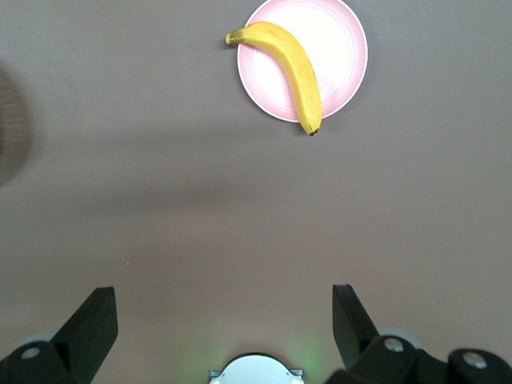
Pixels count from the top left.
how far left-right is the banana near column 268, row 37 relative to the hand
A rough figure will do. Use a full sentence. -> Measured left/right from the fingertips, the banana near column 268, row 37 sits 43 mm to the right.
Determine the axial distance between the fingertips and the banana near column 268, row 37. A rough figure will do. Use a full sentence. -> Moving straight along its axis, the tool tip reaches the level of the banana near column 268, row 37 after 390 mm.
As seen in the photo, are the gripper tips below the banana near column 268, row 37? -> Yes.
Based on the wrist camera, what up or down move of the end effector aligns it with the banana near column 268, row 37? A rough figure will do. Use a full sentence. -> For the arm to point straight at the banana near column 268, row 37, its up/down shift in the gripper's own frame is 190 mm up.
